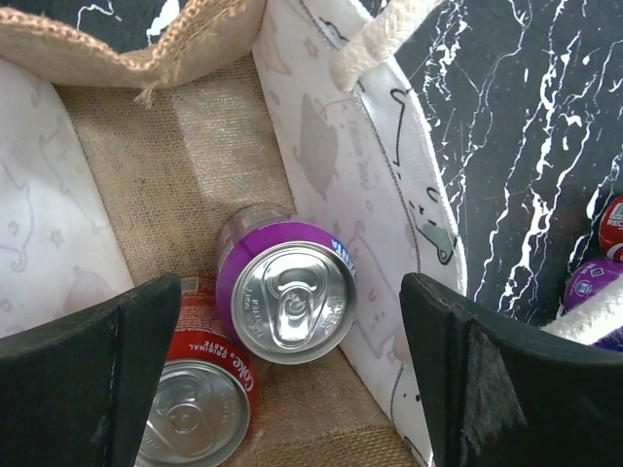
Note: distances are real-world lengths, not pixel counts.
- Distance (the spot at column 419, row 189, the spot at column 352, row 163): 4.9 centimeters
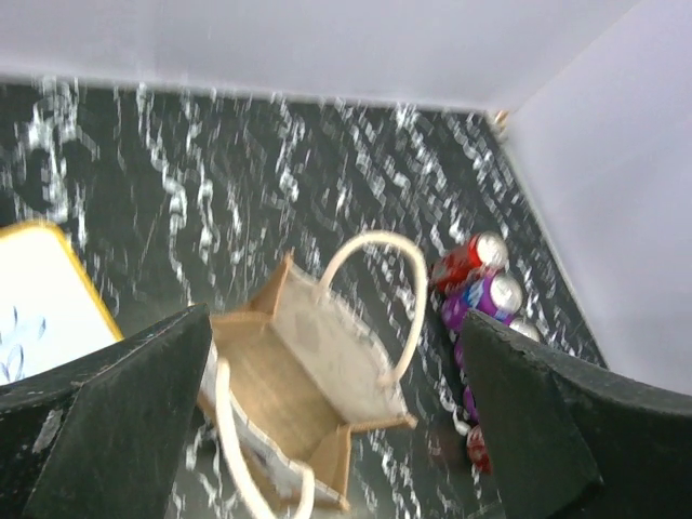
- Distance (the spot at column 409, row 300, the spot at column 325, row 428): 23.8 centimeters
